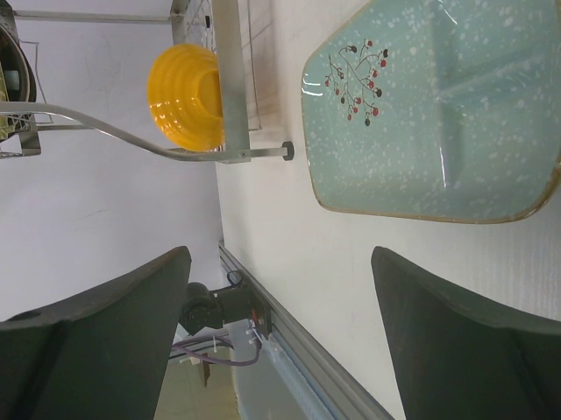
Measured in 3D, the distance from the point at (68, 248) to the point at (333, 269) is 73 centimeters.
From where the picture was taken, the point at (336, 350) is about 38 centimeters away.
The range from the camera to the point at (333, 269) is 36 centimeters.
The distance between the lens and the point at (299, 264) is 44 centimeters.
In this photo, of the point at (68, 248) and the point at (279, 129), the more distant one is the point at (68, 248).
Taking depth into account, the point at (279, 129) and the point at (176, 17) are 43 centimeters apart.
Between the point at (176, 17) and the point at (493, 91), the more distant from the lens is the point at (176, 17).
